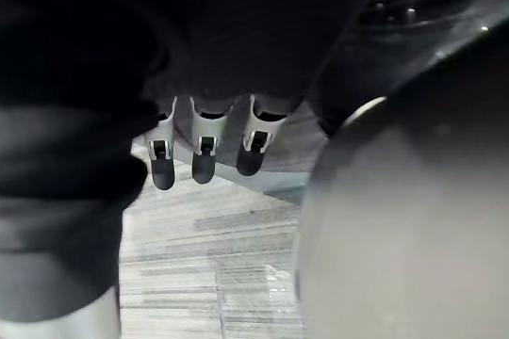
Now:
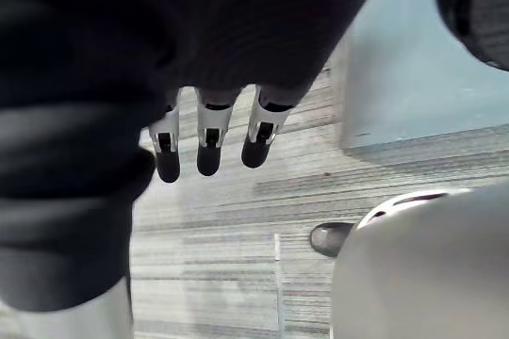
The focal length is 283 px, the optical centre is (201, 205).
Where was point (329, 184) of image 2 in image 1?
[254, 220]
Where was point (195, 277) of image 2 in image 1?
[153, 305]
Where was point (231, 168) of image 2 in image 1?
[173, 205]
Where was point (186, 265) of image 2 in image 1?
[144, 294]
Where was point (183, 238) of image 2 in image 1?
[139, 270]
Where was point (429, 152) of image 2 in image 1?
hidden
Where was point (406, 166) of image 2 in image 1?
hidden
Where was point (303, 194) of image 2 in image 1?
[236, 230]
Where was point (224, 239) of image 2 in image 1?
[174, 271]
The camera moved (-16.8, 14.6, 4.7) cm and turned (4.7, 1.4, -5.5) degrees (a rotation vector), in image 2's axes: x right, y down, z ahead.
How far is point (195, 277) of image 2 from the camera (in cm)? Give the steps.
Match in image 1: (153, 305)
Lens distortion: small
Without the rotation = (153, 305) rotated by (-4.7, -1.4, 5.5) degrees = (133, 327)
Shift in x = 133 - 195 = -62 px
Pixels from centre = 133 - 201 = -68 px
Depth = (focal length × move right - pixels from centre × move ahead) / shift = (283 × (-16.8) - (-68) × 4.7) / (-62) = (-4754.4 - (-319.6)) / (-62) = -4434.8 / (-62) = 71.5 cm
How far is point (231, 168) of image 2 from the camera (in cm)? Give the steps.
Match in image 1: (173, 205)
Lens distortion: small
Without the rotation = (173, 205) rotated by (-4.7, -1.4, 5.5) degrees = (165, 225)
Shift in x = 165 - 231 = -66 px
Pixels from centre = 165 - 201 = -36 px
Depth = (focal length × move right - pixels from centre × move ahead) / shift = (283 × (-16.8) - (-36) × 4.7) / (-66) = (-4754.4 - (-169.2)) / (-66) = -4585.2 / (-66) = 69.5 cm
